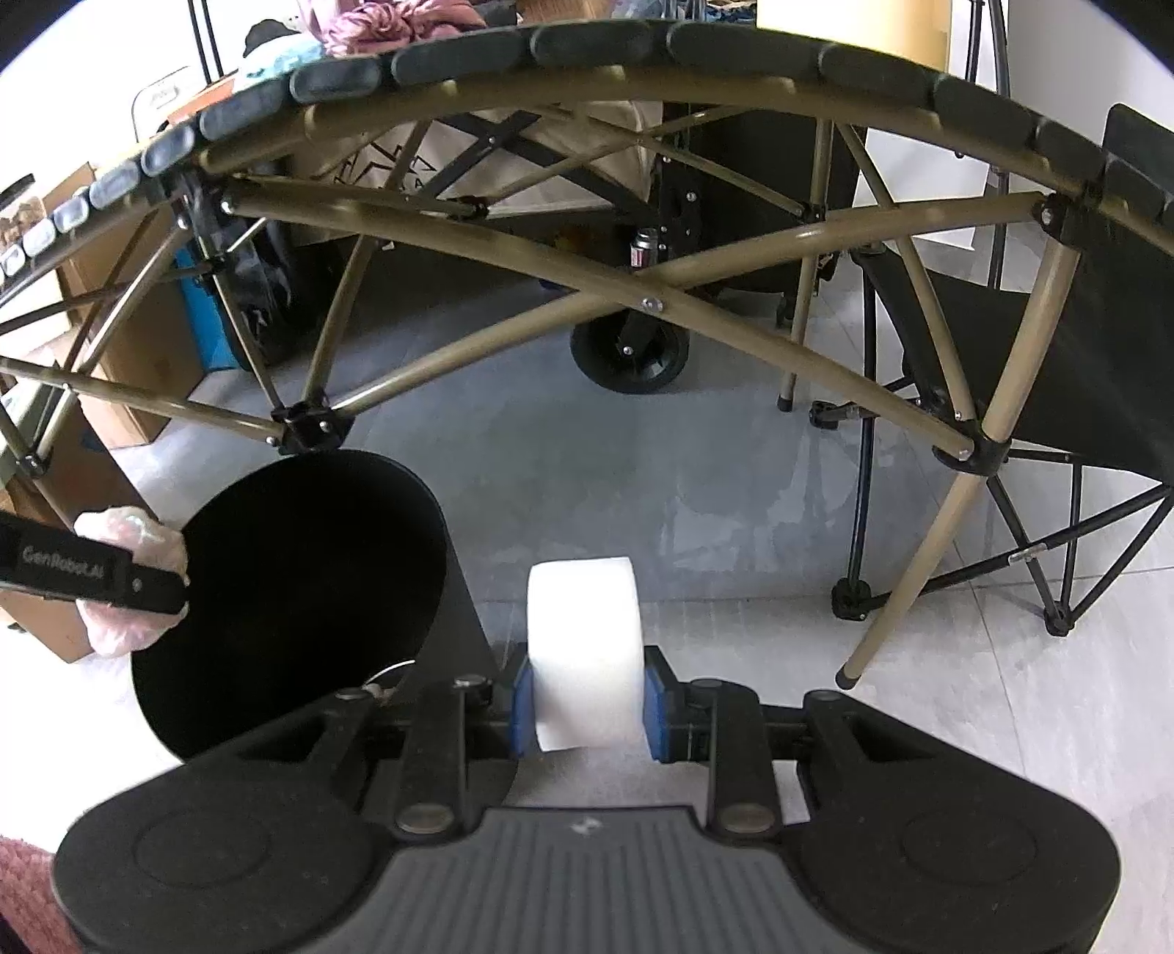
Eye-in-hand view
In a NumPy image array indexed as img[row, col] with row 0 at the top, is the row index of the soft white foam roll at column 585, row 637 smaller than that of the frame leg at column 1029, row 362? No
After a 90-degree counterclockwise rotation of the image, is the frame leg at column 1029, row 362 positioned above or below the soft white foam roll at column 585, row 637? Above
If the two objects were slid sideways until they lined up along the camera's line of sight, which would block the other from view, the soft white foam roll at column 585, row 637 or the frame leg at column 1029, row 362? The soft white foam roll
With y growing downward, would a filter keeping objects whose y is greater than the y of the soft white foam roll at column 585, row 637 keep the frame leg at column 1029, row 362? No
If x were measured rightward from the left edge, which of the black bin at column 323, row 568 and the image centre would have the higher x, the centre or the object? The centre
